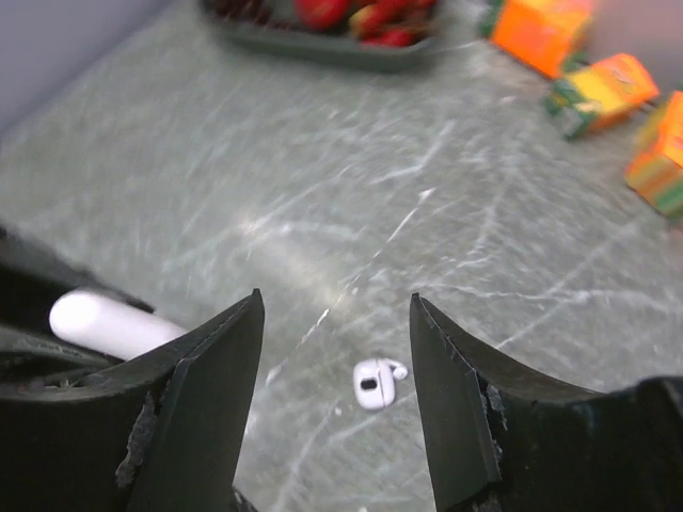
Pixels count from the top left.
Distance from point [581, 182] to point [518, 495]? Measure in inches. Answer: 23.5 inches
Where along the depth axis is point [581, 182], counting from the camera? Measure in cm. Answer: 56.6 centimeters
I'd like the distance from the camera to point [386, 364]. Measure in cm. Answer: 48.0 centimeters
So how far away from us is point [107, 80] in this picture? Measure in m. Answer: 0.621 meters
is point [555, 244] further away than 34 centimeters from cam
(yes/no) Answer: yes
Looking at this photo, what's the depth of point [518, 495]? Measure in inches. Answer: 2.4 inches
